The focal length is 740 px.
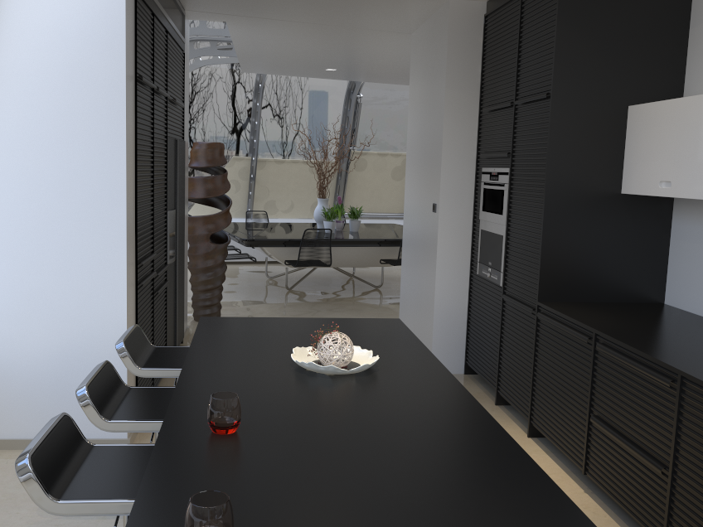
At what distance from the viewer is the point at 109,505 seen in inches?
74.2

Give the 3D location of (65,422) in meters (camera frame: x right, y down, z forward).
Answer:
(-0.85, 0.47, 2.18)

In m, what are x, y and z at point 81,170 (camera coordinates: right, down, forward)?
(-1.44, -0.50, 3.92)

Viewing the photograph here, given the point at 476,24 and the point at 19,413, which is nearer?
the point at 19,413

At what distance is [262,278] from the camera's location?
1056cm

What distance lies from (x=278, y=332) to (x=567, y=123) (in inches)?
85.9

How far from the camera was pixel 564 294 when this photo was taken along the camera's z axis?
4454mm

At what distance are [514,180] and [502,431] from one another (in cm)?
300

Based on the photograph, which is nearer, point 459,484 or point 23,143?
point 459,484

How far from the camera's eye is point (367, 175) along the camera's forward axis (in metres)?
12.8

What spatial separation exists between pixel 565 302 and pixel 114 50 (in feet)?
9.61

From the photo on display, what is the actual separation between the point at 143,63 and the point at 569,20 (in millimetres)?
2517

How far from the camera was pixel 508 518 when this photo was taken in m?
1.63

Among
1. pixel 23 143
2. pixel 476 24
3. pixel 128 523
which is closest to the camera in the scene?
pixel 128 523

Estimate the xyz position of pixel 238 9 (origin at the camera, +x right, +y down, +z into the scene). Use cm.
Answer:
(-95, -213, 615)

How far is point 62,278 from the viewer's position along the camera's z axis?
13.1 feet

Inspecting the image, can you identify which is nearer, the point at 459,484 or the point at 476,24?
the point at 459,484

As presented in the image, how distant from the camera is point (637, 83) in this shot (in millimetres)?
4338

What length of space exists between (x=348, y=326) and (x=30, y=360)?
1.83m

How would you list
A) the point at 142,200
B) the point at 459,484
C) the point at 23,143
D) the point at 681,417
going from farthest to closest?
the point at 142,200
the point at 23,143
the point at 681,417
the point at 459,484

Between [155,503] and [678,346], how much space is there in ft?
8.52

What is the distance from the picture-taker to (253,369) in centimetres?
273

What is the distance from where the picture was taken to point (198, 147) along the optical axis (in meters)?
7.28
